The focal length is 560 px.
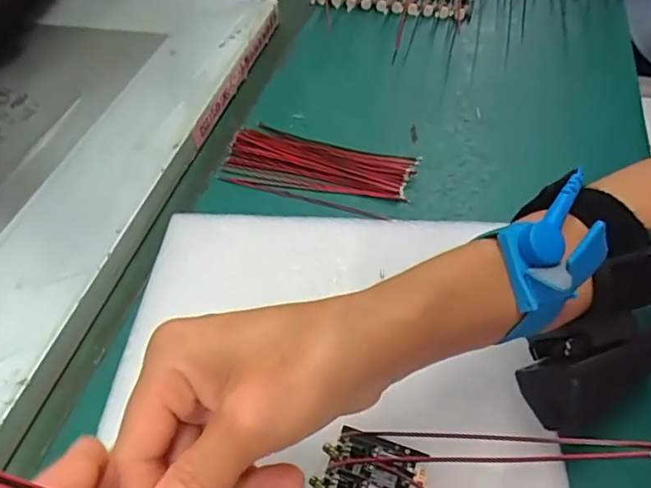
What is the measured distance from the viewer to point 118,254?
34.4 cm

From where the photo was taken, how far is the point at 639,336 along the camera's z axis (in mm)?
250

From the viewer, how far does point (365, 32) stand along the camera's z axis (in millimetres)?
553

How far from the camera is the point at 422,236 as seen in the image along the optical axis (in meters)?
0.351

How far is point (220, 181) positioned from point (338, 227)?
4.11 inches

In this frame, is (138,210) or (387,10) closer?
(138,210)

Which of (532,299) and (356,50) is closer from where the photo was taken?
(532,299)

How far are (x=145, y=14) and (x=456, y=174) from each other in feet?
1.143

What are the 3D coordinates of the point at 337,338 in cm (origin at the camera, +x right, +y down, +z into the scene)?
(0.4, 2.9, 17.4)

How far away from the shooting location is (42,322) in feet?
0.990

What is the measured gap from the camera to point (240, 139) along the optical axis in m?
0.427

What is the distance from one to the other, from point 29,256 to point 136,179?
3.35 inches

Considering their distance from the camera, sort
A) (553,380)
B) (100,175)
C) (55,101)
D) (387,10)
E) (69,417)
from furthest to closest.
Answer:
(387,10) > (55,101) > (100,175) > (69,417) > (553,380)

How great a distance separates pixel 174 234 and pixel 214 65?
18.6cm

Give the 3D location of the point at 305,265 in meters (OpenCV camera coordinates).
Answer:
(-0.012, 0.013, 0.337)

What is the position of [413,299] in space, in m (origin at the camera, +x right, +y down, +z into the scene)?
(0.030, 0.019, 0.189)

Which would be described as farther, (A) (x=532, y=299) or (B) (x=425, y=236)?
(B) (x=425, y=236)

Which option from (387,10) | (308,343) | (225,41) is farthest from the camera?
(387,10)

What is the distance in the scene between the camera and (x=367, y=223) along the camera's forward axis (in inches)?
14.09

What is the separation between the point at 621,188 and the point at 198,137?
294 mm

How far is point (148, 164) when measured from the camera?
39.0cm

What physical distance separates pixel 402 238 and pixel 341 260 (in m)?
0.043

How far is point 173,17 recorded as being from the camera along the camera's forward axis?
1.768 feet
